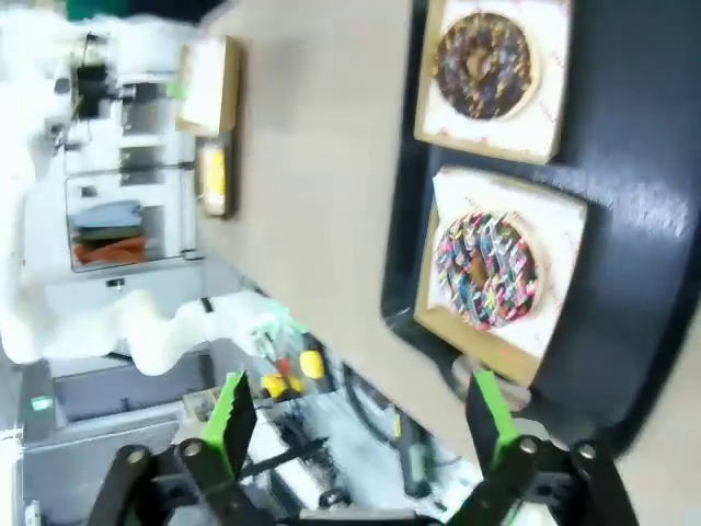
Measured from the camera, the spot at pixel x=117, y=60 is one hundred fifteen inches away.
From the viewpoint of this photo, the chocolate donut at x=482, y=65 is ten inches away.
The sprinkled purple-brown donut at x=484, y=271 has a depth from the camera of eleven inches.
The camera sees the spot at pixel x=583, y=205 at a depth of ten inches.
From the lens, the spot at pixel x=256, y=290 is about forty-one inches away.
